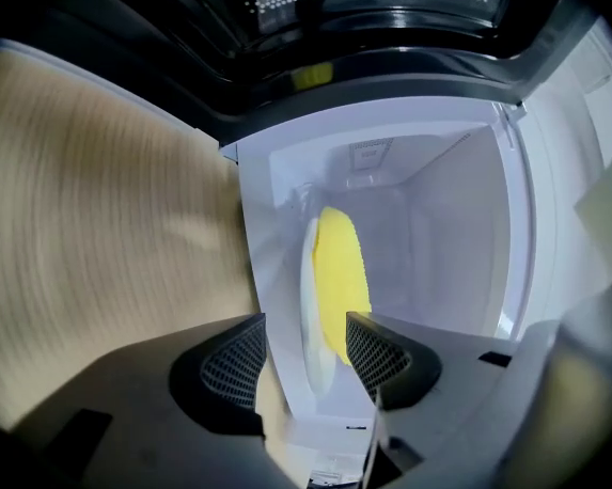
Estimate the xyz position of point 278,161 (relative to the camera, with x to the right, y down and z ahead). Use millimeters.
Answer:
(-24, -72, 129)

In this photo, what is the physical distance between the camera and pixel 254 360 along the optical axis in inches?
3.20

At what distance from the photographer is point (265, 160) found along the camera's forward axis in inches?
4.72

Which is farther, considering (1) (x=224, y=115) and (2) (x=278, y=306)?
(2) (x=278, y=306)

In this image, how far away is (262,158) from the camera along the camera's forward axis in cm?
12.0

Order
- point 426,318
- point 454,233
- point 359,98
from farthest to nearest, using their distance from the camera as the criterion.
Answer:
point 426,318 → point 454,233 → point 359,98

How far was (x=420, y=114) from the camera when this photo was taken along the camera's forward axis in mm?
77

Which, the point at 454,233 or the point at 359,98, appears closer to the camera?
the point at 359,98

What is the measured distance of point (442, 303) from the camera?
210 mm

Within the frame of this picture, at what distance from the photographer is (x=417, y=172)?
0.229 metres

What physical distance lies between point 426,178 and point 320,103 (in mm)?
226

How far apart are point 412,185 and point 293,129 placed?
10.36 inches

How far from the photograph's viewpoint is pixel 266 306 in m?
0.133

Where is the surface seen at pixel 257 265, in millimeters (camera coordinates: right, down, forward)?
(-40, 18, 131)

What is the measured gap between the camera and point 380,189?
0.302 metres

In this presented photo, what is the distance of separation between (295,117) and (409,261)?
34.1cm

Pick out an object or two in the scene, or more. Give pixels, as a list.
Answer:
- yellow corn (339, 273)
- white plate (311, 330)

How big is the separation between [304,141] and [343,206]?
0.225 m
